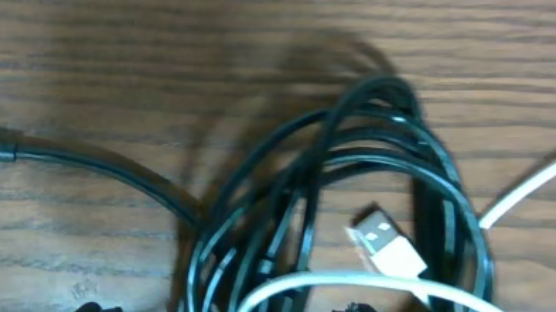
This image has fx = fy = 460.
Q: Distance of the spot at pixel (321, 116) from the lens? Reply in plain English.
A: It's about 16 cm away.
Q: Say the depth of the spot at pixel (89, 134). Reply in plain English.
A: It's roughly 15 cm from the lens.
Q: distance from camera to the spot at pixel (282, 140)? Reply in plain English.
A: Roughly 16 cm from the viewpoint.
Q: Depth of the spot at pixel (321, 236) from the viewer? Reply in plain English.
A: Somewhere near 17 cm.
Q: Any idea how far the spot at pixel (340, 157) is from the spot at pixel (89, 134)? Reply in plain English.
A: ~8 cm
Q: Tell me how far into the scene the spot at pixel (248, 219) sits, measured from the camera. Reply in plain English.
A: Roughly 16 cm.
